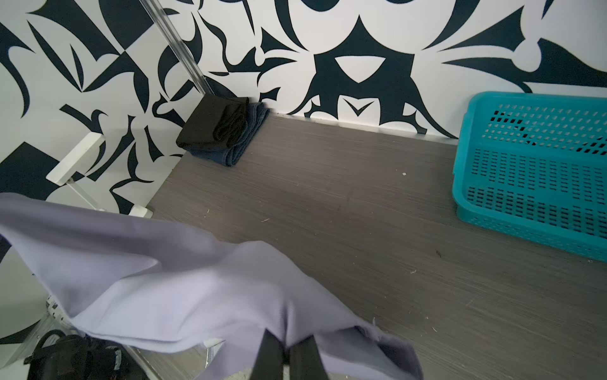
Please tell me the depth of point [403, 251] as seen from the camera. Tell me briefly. About 0.430 m.
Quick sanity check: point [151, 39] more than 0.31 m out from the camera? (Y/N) Y.
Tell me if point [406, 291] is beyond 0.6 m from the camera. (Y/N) N.
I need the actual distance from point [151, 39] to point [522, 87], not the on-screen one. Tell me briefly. approx 0.928 m
